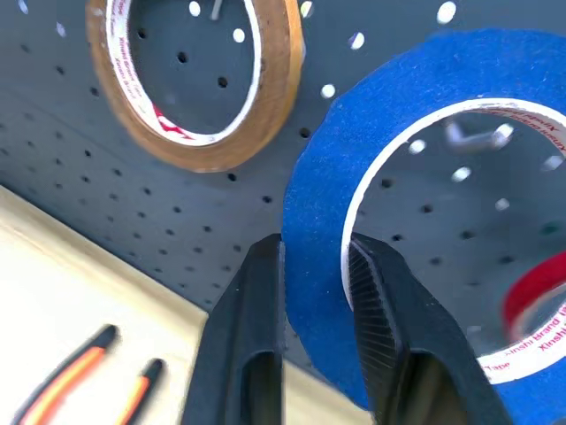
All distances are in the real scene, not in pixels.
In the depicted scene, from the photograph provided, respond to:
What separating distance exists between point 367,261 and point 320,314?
0.027m

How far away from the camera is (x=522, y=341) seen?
11.3 cm

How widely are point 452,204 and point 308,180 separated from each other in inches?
4.06

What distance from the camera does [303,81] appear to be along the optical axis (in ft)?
0.504

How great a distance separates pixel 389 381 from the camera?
6.3 cm

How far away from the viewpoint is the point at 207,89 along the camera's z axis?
0.570ft

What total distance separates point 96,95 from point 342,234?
18.3cm

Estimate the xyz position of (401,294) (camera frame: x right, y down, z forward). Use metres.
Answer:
(0.024, 0.016, 0.069)

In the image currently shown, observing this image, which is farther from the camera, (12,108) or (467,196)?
(12,108)

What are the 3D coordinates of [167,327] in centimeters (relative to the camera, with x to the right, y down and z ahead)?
(-8.9, 9.3, 28.0)

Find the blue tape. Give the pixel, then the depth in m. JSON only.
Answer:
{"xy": [398, 79], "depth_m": 0.091}

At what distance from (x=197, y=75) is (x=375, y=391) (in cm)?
15.6

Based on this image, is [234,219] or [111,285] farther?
[111,285]

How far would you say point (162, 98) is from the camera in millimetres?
182

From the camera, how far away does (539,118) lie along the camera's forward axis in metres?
0.093

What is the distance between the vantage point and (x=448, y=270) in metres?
0.185

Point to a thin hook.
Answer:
(472, 143)

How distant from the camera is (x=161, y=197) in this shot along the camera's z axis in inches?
9.35

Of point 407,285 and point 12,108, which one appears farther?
point 12,108
